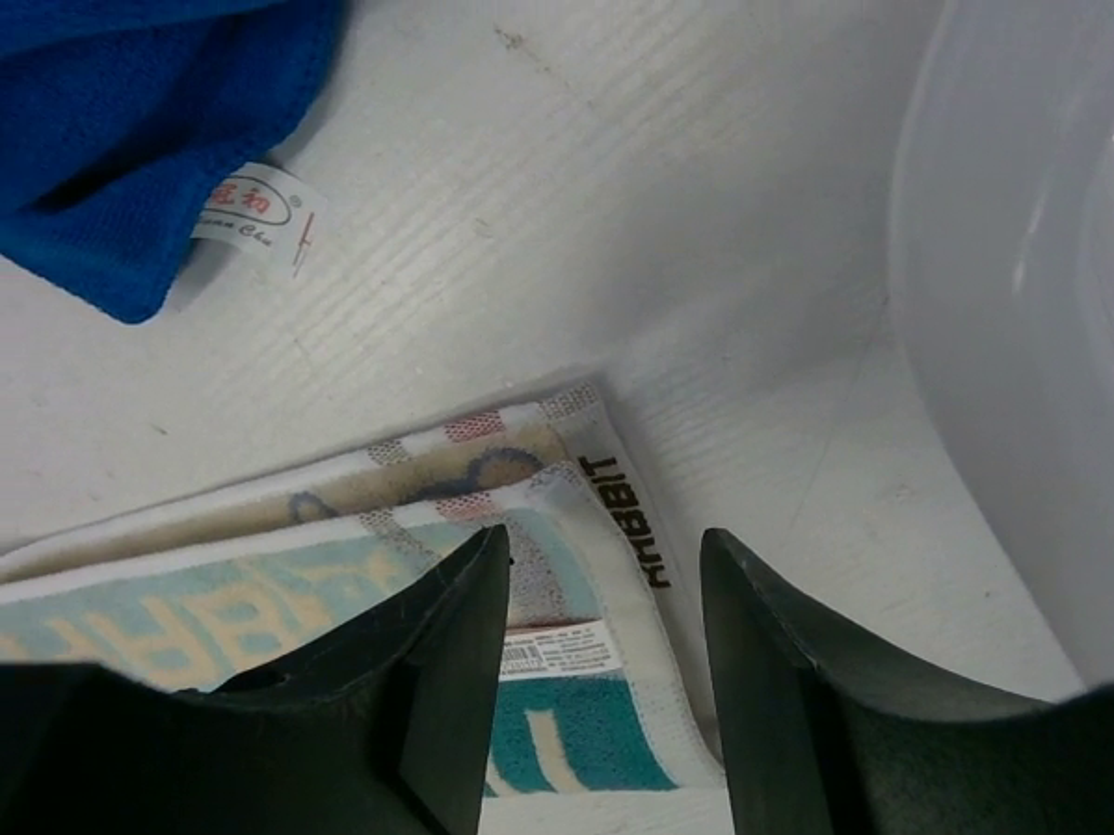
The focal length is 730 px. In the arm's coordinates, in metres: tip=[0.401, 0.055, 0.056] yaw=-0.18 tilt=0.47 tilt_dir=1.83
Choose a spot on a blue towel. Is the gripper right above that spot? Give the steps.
Blue towel: at (134, 101)
Where the gripper would land: (641, 454)
Error right in the picture ≈ -0.096 m
Error up in the picture ≈ 0.083 m
Picture right, in the arm's axes = (cos(yaw), sin(yaw)) = (cos(-0.18), sin(-0.18)) = (0.984, -0.179)
Picture up, in the arm's axes = (-sin(yaw), cos(yaw)) = (0.179, 0.984)
Move = error right * picture right + error up * picture up = -0.096 * (0.984, -0.179) + 0.083 * (0.179, 0.984) = (-0.080, 0.099) m
Target = tip + move = (0.401, 0.055) + (-0.080, 0.099) = (0.321, 0.154) m
Distance to move = sqrt((-0.080)^2 + 0.099^2) = 0.127 m
Lined up (within 0.02 m)? 0.127 >= 0.02, so no
